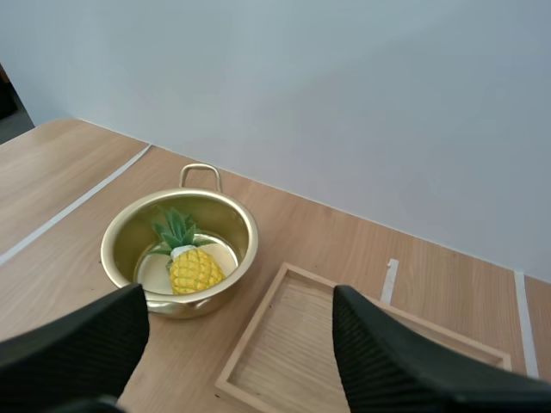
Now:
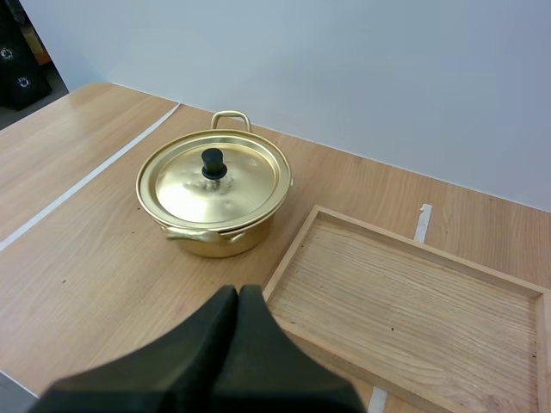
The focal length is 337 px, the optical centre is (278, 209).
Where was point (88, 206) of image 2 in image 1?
[44, 259]
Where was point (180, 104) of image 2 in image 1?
[151, 145]
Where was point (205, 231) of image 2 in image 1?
[168, 302]
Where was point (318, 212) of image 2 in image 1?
[287, 271]
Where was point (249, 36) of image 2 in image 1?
[221, 89]
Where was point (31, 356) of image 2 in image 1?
out of view
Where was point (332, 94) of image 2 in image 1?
[303, 148]
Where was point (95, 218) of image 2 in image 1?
[51, 272]
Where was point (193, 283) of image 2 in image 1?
[154, 348]
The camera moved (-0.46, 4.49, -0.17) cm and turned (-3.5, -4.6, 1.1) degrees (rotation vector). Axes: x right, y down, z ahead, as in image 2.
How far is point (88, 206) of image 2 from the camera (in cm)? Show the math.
In image 1: (44, 259)
Lens distortion: small
Corrected for the turn = (44, 259) rotated by (3.5, 4.6, -1.1) degrees = (84, 240)
Disparity in y = 240 − 206 = 34 px
Pixels from centre = 240 − 209 = 31 px
Depth = (focal length × move down − pixels from centre × move ahead) / disparity = (337 × 4.49 − 31 × (-0.17)) / 34 = (1513.13 − (-5.27)) / 34 = 1518.4 / 34 = 44.7 cm
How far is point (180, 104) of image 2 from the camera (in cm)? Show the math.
In image 1: (151, 145)
Lens distortion: small
Corrected for the turn = (151, 145) rotated by (3.5, 4.6, -1.1) degrees = (178, 128)
Disparity in y = 128 − 104 = 24 px
Pixels from centre = 128 − 209 = -81 px
Depth = (focal length × move down − pixels from centre × move ahead) / disparity = (337 × 4.49 − (-81) × (-0.17)) / 24 = (1513.13 − 13.77) / 24 = 1499.36 / 24 = 62.5 cm
